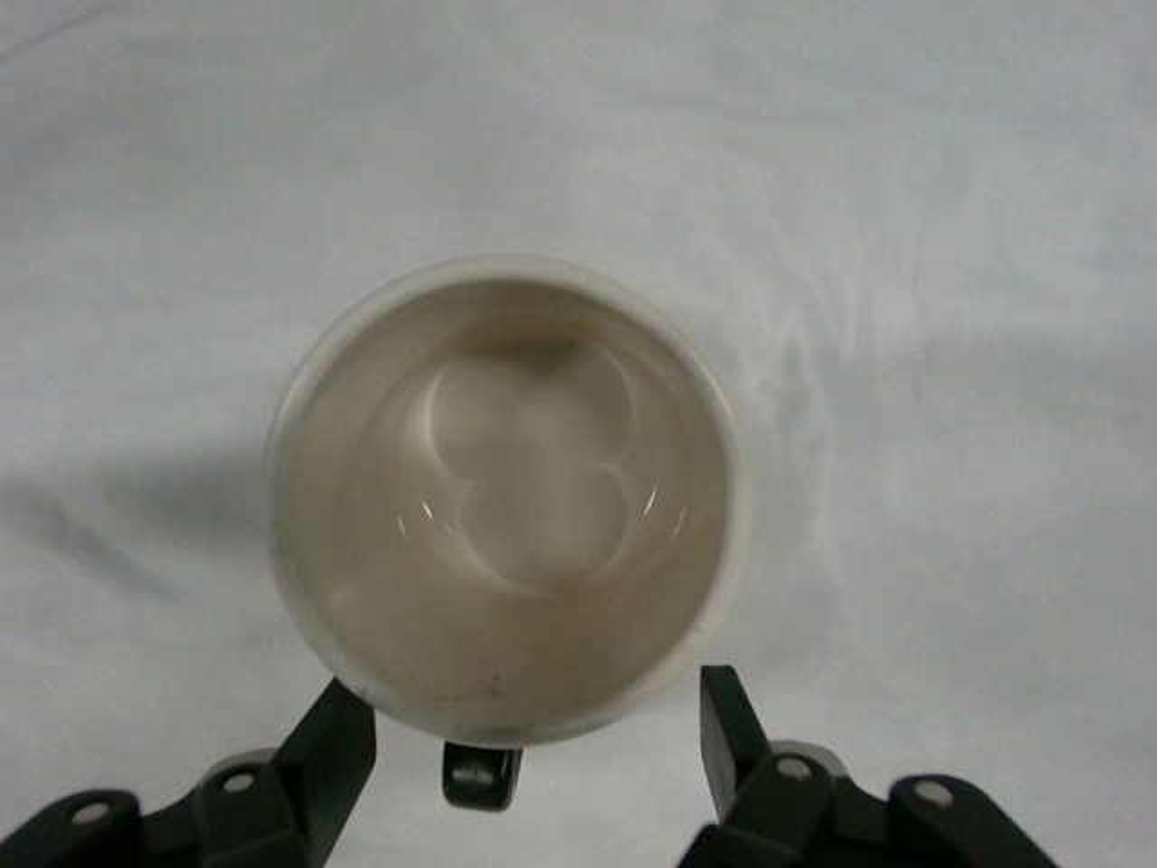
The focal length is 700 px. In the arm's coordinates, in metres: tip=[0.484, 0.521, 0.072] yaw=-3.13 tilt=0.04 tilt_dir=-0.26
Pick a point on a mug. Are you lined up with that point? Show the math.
Mug: pixel (507, 489)
Spot straight below the gripper: (536, 691)
Error right in the image ≈ -0.011 m
Error up in the image ≈ 0.042 m
Image right, in the arm's axes = (cos(yaw), sin(yaw)) = (cos(-3.13), sin(-3.13)) = (-1.000, -0.012)
Image up, in the arm's axes = (-sin(yaw), cos(yaw)) = (0.012, -1.000)
Move = error right * image right + error up * image up = -0.011 * (-1.000, -0.012) + 0.042 * (0.012, -1.000) = (0.012, -0.042) m
Goal = tip + move = (0.484, 0.521) + (0.012, -0.042) = (0.496, 0.479) m
Distance to move = sqrt(0.012^2 + (-0.042)^2) = 0.044 m
Lined up (within 0.02 m)? 0.044 >= 0.02, so no
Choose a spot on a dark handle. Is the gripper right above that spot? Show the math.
Dark handle: pixel (483, 773)
Spot straight below the gripper: (536, 691)
Error right in the image ≈ -0.013 m
Error up in the image ≈ -0.023 m
Image right, in the arm's axes = (cos(yaw), sin(yaw)) = (cos(-3.13), sin(-3.13)) = (-1.000, -0.012)
Image up, in the arm's axes = (-sin(yaw), cos(yaw)) = (0.012, -1.000)
Move = error right * image right + error up * image up = -0.013 * (-1.000, -0.012) + (-0.023) * (0.012, -1.000) = (0.013, 0.023) m
Goal = tip + move = (0.484, 0.521) + (0.013, 0.023) = (0.497, 0.544) m
Distance to move = sqrt(0.013^2 + 0.023^2) = 0.026 m
Lined up (within 0.02 m)? 0.026 >= 0.02, so no
